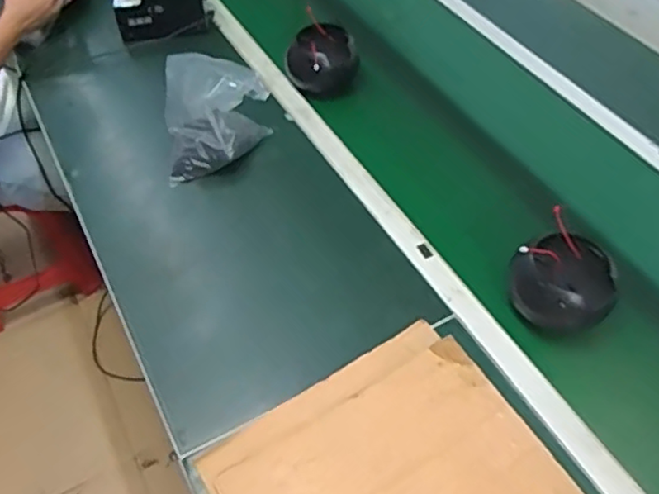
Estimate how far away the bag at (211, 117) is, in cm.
100.4
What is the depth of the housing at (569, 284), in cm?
80.7
